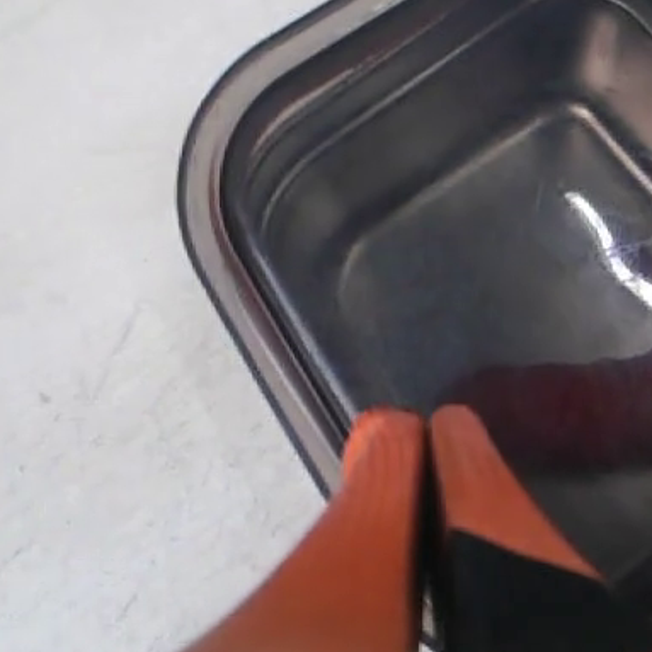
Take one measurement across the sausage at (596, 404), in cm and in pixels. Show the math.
Real size ≈ 3.0 cm
Edges: (591, 362), (605, 472)
Size in pixels = √((605 − 591)² + (472 − 362)²) = 111 px
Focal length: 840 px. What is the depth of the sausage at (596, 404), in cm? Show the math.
Depth = focal length × real size / size in pixels = 840 × 3.0 / 111 = 22.7 cm
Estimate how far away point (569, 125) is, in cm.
25.9
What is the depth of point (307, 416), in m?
0.16
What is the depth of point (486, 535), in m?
0.08
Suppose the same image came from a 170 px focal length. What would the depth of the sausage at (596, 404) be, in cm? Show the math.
Depth = focal length × real size / size in pixels = 170 × 3.0 / 111 = 4.6 cm
